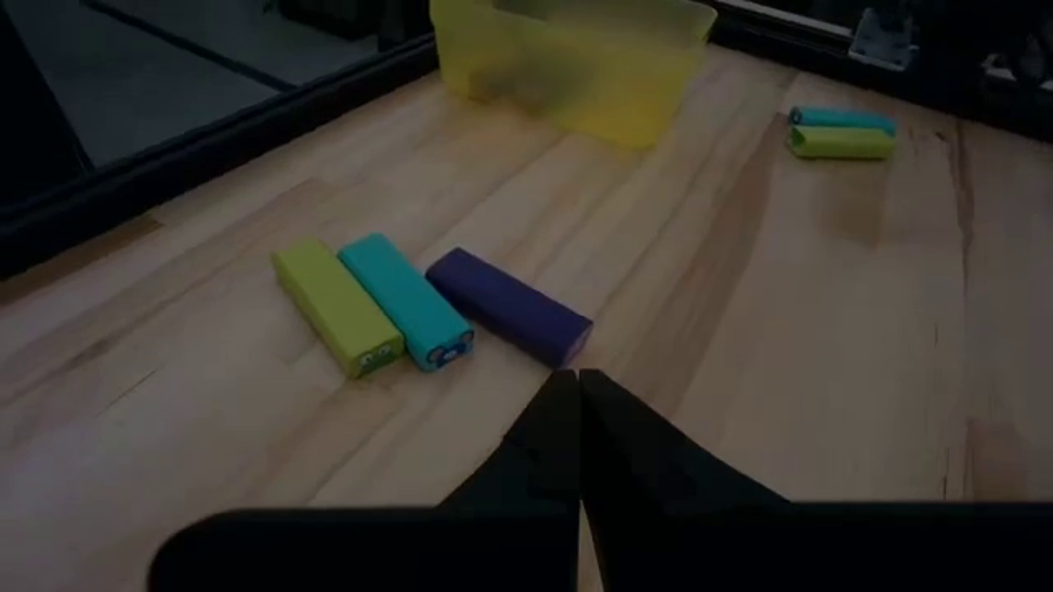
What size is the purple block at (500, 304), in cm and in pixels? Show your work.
Actual size ≈ 7.7 cm
Edge pixels: (433, 266), (579, 349)
Size in pixels = √((579 − 433)² + (349 − 266)²) = 168 px
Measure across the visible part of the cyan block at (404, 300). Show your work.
Actual size ≈ 2.3 cm
Edge pixels: (386, 314), (429, 283)
Size in pixels = √((429 − 386)² + (314 − 283)²) = 53 px
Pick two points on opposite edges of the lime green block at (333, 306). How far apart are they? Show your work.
Actual size ≈ 2.6 cm
Edge pixels: (311, 323), (361, 286)
Size in pixels = √((361 − 311)² + (323 − 286)²) = 62 px
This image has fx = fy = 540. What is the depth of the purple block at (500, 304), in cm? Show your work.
Depth = focal length × actual size ÷ size in pixels = 540 × 7.7 ÷ 168 = 24.8 cm
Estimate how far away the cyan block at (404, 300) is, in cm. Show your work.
Depth = focal length × actual size ÷ size in pixels = 540 × 2.3 ÷ 53 = 23.4 cm
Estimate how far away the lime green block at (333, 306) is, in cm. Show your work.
Depth = focal length × actual size ÷ size in pixels = 540 × 2.6 ÷ 62 = 22.6 cm
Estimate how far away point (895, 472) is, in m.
0.209
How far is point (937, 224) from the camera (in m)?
0.340
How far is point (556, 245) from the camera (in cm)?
28.6
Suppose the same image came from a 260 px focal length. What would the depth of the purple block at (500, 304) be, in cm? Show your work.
Depth = focal length × actual size ÷ size in pixels = 260 × 7.7 ÷ 168 = 11.9 cm
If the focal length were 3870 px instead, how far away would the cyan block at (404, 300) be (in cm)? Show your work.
Depth = focal length × actual size ÷ size in pixels = 3870 × 2.3 ÷ 53 = 167.9 cm
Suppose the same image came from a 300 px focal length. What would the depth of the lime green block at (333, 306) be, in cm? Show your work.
Depth = focal length × actual size ÷ size in pixels = 300 × 2.6 ÷ 62 = 12.6 cm
